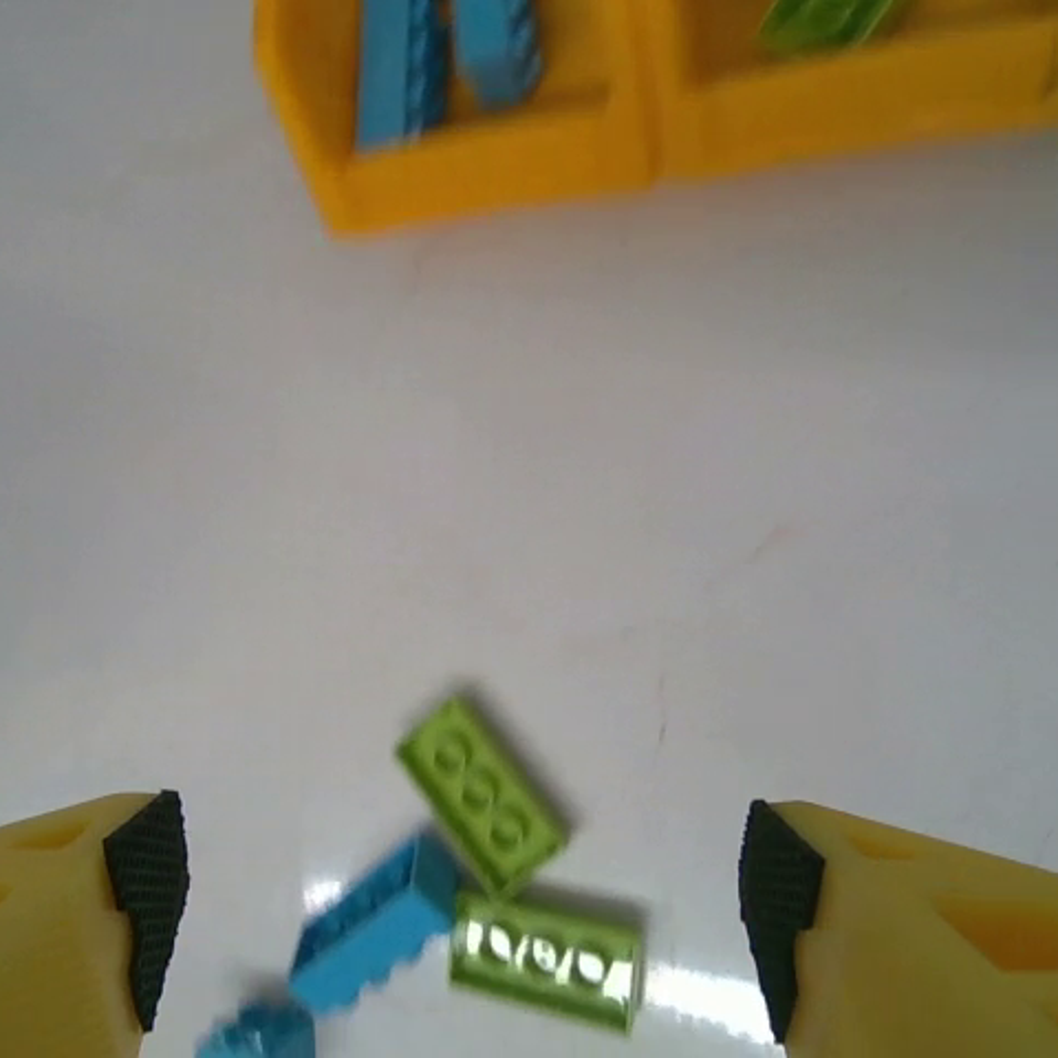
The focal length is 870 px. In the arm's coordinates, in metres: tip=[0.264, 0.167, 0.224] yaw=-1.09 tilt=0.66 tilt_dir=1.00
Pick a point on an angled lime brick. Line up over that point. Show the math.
Angled lime brick: at (486, 796)
Spot straight below the gripper: (689, 689)
Error right in the image: about -0.070 m
Error up in the image: about -0.038 m
Image right, in the arm's axes = (cos(yaw), sin(yaw)) = (cos(-1.09), sin(-1.09)) = (0.462, -0.887)
Image up, in the arm's axes = (-sin(yaw), cos(yaw)) = (0.887, 0.462)
Move = error right * image right + error up * image up = -0.070 * (0.462, -0.887) + (-0.038) * (0.887, 0.462) = (-0.066, 0.045) m
Target = tip + move = (0.264, 0.167) + (-0.066, 0.045) = (0.198, 0.212) m
Distance to move = sqrt((-0.066)^2 + 0.045^2) = 0.080 m
Lined up already (within 0.02 m)? 0.080 >= 0.02, so no
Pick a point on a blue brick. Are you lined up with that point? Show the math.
Blue brick: at (382, 937)
Spot straight below the gripper: (689, 689)
Error right in the image: about -0.098 m
Error up in the image: about -0.083 m
Image right, in the arm's axes = (cos(yaw), sin(yaw)) = (cos(-1.09), sin(-1.09)) = (0.462, -0.887)
Image up, in the arm's axes = (-sin(yaw), cos(yaw)) = (0.887, 0.462)
Move = error right * image right + error up * image up = -0.098 * (0.462, -0.887) + (-0.083) * (0.887, 0.462) = (-0.119, 0.049) m
Target = tip + move = (0.264, 0.167) + (-0.119, 0.049) = (0.145, 0.216) m
Distance to move = sqrt((-0.119)^2 + 0.049^2) = 0.129 m
Lined up (within 0.02 m)? 0.129 >= 0.02, so no
